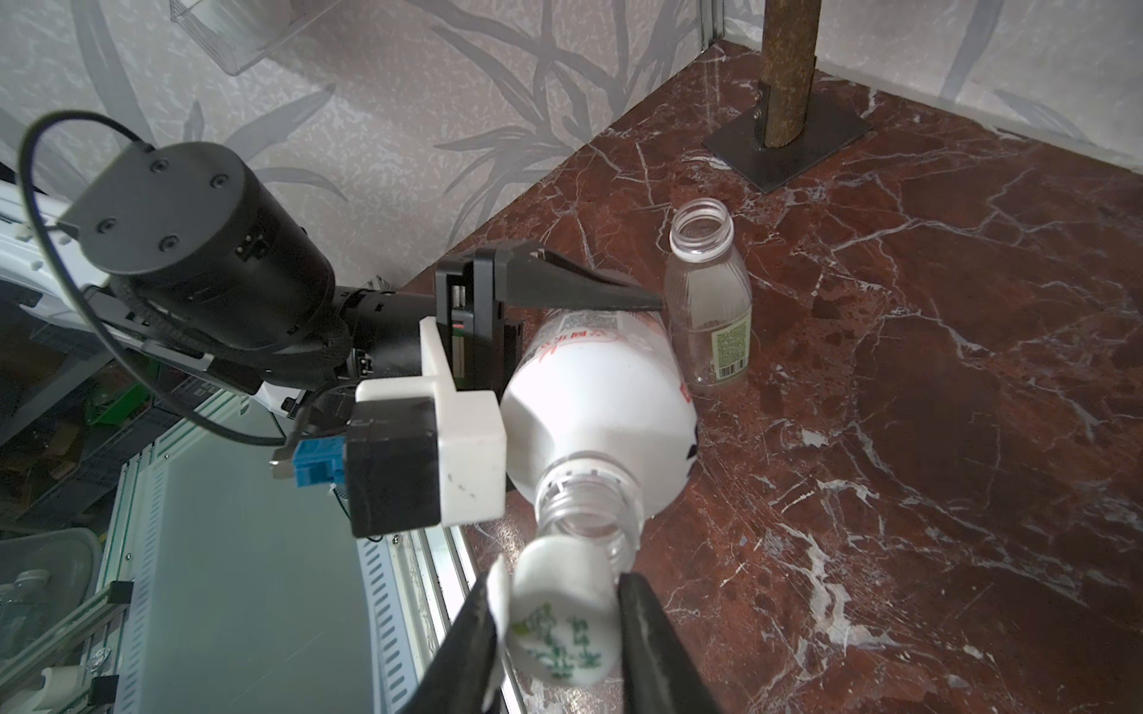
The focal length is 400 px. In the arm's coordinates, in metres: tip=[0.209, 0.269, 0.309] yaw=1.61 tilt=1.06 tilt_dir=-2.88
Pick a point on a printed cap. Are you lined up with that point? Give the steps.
Printed cap: at (557, 594)
Going straight down, the gripper lands at: (561, 588)
Error right in the image ≈ 0.004 m
Error up in the image ≈ -0.002 m
Image right, in the arm's axes = (cos(yaw), sin(yaw)) = (cos(1.61), sin(1.61)) = (-0.039, 0.999)
Image up, in the arm's axes = (-sin(yaw), cos(yaw)) = (-0.999, -0.039)
Move = error right * image right + error up * image up = 0.004 * (-0.039, 0.999) + (-0.002) * (-0.999, -0.039) = (0.002, 0.004) m
Goal = tip + move = (0.209, 0.269) + (0.002, 0.004) = (0.211, 0.273) m
Distance to move = sqrt(0.002^2 + 0.004^2) = 0.004 m
Lined up (within 0.02 m)? 0.004 < 0.02, so yes
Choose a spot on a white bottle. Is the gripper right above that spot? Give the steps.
White bottle: at (600, 402)
Going straight down, the gripper lands at: (561, 588)
Error right in the image ≈ 0.008 m
Error up in the image ≈ 0.051 m
Image right, in the arm's axes = (cos(yaw), sin(yaw)) = (cos(1.61), sin(1.61)) = (-0.039, 0.999)
Image up, in the arm's axes = (-sin(yaw), cos(yaw)) = (-0.999, -0.039)
Move = error right * image right + error up * image up = 0.008 * (-0.039, 0.999) + 0.051 * (-0.999, -0.039) = (-0.051, 0.006) m
Goal = tip + move = (0.209, 0.269) + (-0.051, 0.006) = (0.158, 0.275) m
Distance to move = sqrt((-0.051)^2 + 0.006^2) = 0.051 m
Lined up (within 0.02 m)? 0.051 >= 0.02, so no
